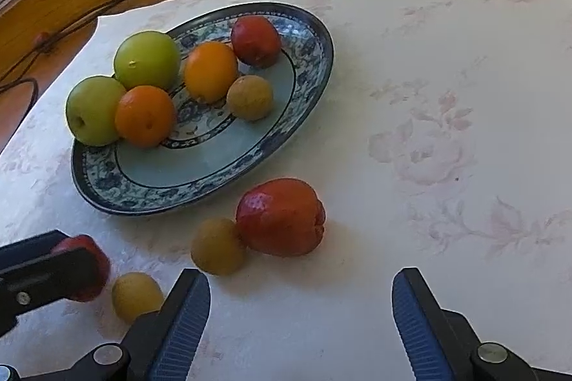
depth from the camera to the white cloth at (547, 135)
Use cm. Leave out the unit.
15.7
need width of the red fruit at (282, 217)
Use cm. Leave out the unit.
3.5
